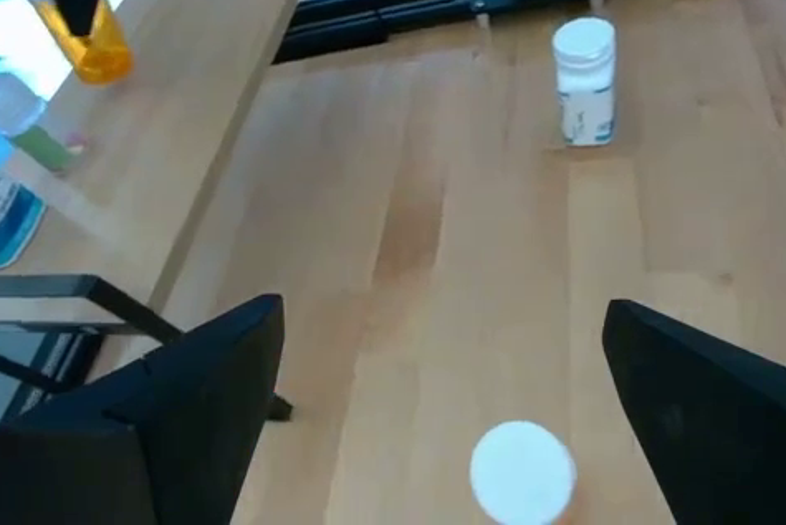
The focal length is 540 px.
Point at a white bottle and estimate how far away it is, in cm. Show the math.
Location: (584, 81)
Edge pixels: (584, 17), (584, 146)
Apparent size = 146 - 17 = 129 px
True size: about 9.3 cm
Depth = focal length * true size / apparent size = 540 * 9.3 / 129 = 38.9 cm
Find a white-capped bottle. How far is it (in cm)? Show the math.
Location: (525, 471)
Edge pixels: (469, 472), (576, 472)
Apparent size = 576 - 469 = 107 px
True size: about 4.7 cm
Depth = focal length * true size / apparent size = 540 * 4.7 / 107 = 23.7 cm
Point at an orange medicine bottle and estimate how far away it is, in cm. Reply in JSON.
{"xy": [100, 43], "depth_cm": 35.8}
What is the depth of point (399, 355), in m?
0.364
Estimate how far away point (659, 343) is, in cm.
8.6
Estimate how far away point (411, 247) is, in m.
0.413
